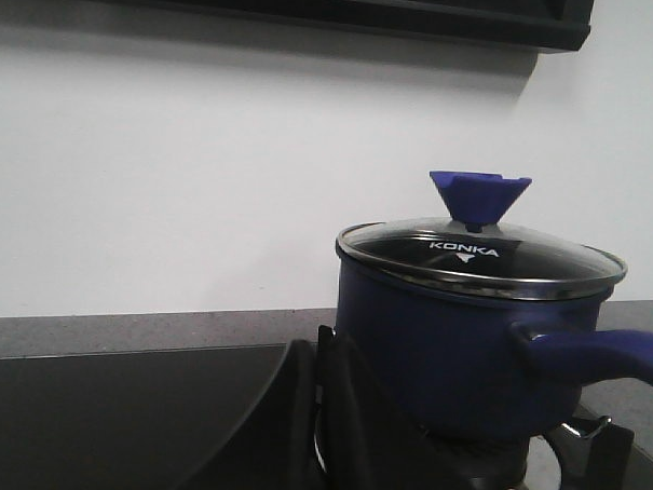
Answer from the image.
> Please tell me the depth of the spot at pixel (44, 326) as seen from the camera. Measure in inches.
20 in
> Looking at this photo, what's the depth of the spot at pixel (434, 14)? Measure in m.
0.49 m
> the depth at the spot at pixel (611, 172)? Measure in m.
0.67 m
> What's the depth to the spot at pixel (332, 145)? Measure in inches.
22 in
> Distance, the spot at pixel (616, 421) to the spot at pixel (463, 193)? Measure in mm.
266 mm
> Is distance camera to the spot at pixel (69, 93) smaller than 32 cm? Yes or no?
no
